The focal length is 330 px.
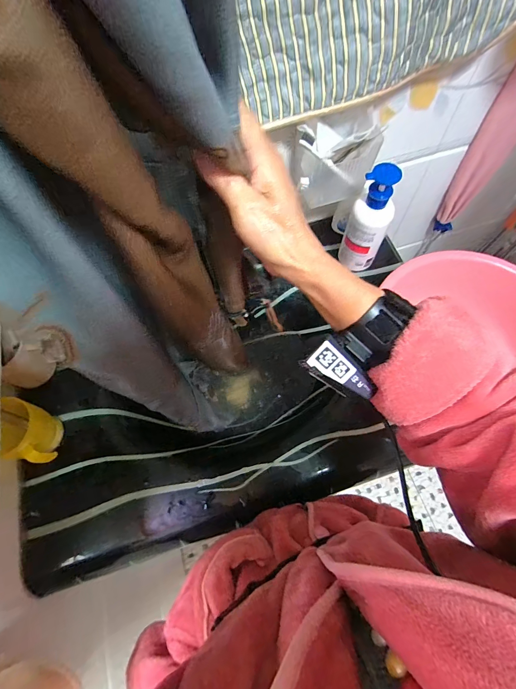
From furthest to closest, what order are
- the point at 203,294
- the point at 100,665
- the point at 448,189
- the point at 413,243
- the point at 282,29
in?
1. the point at 413,243
2. the point at 448,189
3. the point at 100,665
4. the point at 282,29
5. the point at 203,294

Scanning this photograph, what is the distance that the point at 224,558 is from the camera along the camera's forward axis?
1.179ft

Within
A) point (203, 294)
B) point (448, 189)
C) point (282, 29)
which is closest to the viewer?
point (203, 294)

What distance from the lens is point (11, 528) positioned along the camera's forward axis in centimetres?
49.3

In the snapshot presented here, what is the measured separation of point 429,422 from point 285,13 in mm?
465

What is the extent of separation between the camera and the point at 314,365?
0.895 ft

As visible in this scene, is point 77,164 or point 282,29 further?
point 282,29

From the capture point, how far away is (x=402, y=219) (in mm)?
818

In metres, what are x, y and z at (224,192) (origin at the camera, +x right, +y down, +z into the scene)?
(-0.024, -0.110, 0.236)

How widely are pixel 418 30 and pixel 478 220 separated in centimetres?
82.5

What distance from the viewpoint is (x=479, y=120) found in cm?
60.3

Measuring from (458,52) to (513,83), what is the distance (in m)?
0.175

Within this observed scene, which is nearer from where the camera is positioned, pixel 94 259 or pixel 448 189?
pixel 94 259

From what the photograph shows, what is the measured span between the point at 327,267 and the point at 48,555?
0.588 metres

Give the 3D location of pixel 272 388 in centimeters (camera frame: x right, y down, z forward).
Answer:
(2.9, 8.8, 64.7)

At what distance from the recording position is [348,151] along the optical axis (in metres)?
0.482

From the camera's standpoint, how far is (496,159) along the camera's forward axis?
65.2 centimetres

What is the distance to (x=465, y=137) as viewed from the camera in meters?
0.633

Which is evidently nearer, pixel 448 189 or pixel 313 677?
pixel 313 677

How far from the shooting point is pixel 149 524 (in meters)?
0.509

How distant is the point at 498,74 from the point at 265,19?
1.407 feet

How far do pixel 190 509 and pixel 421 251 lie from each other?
0.876m

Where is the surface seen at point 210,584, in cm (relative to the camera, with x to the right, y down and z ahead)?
(-5.1, 25.7, 35.0)
